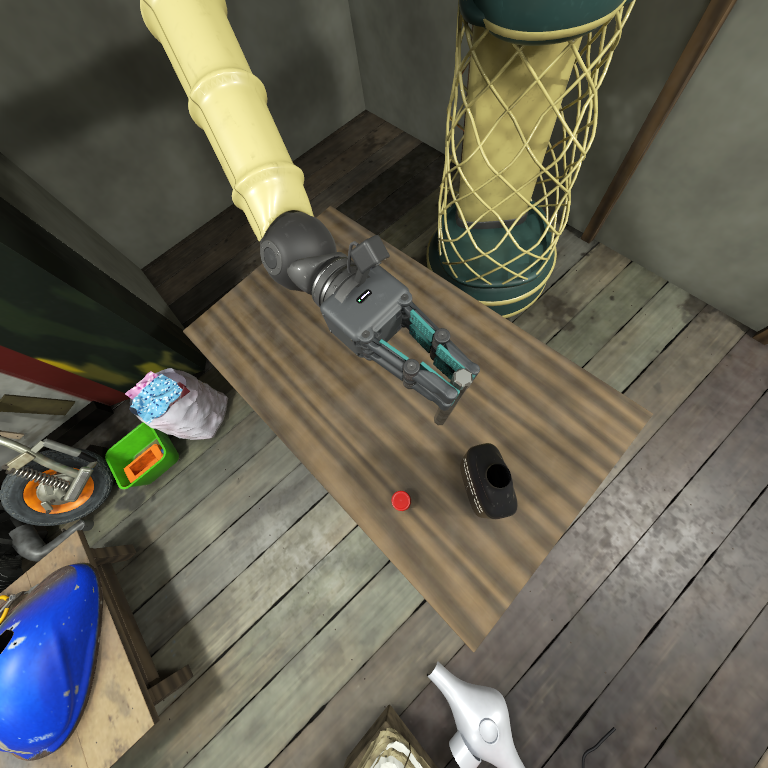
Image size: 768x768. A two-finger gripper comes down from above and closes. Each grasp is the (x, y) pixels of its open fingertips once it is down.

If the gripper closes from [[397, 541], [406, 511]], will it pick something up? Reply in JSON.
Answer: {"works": false, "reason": "finger_hits_object"}

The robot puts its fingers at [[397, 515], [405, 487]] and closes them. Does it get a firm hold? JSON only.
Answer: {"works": true}

